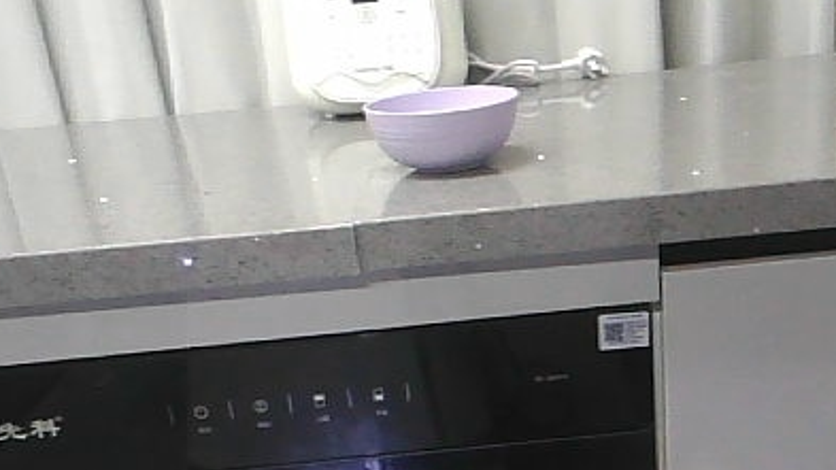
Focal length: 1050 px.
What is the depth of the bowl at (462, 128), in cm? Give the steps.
True size ≈ 11.6 cm
Opposite edges: (375, 135), (513, 124)
Size in pixels = √((513 − 375)² + (135 − 124)²) = 138 px
Distance = focal length × true size ÷ size in pixels = 1050 × 11.6 ÷ 138 = 88.3 cm
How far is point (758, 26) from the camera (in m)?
1.397
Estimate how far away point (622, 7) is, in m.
1.347
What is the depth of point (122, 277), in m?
0.789
